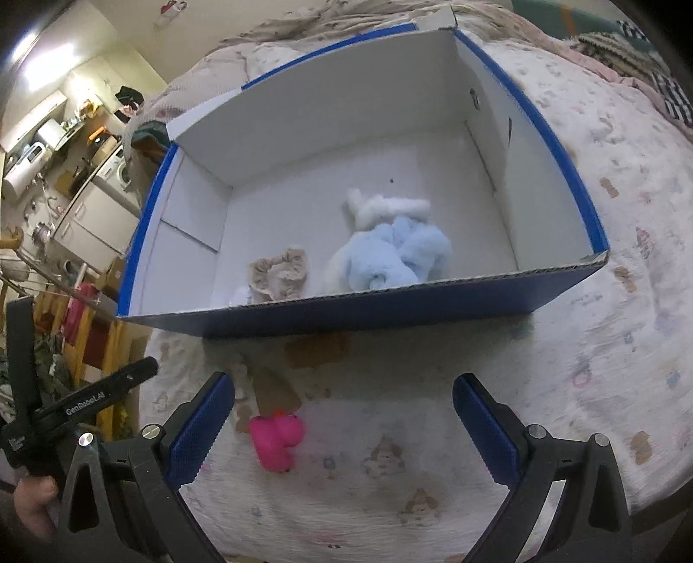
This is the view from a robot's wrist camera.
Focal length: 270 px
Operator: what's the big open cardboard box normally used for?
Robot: storing or carrying things
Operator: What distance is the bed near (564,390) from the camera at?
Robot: about 0.131 meters
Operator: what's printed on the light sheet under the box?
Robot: small cartoon-like figures
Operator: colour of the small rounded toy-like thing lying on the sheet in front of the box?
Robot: bright pink
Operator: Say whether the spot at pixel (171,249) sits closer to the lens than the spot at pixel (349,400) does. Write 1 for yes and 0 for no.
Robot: 0
